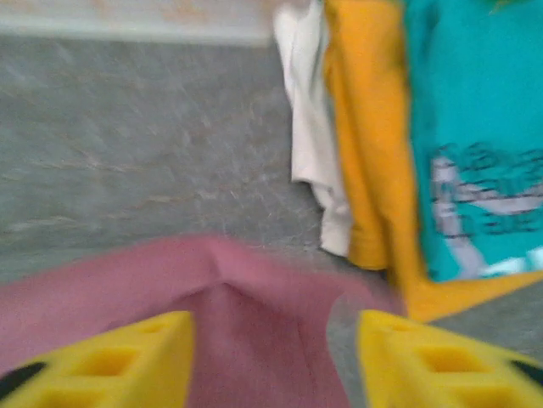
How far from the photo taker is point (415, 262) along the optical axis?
0.680 ft

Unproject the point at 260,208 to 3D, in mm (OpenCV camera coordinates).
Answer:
(-11, 5, 242)

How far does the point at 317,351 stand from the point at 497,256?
4.96 inches

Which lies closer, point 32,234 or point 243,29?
point 32,234

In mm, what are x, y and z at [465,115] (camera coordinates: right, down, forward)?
(115, -52, 198)

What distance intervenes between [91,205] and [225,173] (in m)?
0.09

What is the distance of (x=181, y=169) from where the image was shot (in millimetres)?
241

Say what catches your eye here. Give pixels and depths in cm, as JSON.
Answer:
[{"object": "teal t-shirt", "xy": [475, 102], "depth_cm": 20.1}]

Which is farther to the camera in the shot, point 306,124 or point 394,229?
point 306,124

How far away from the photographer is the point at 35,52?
0.25 m

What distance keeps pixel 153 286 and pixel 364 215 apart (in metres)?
0.14

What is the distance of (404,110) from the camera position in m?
0.21

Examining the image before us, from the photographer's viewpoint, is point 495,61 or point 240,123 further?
point 240,123

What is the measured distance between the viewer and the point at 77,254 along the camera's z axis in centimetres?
21.5

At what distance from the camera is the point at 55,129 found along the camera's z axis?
236 millimetres

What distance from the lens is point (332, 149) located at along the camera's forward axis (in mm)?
234

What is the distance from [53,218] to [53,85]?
0.10 m

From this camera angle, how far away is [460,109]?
19.7cm
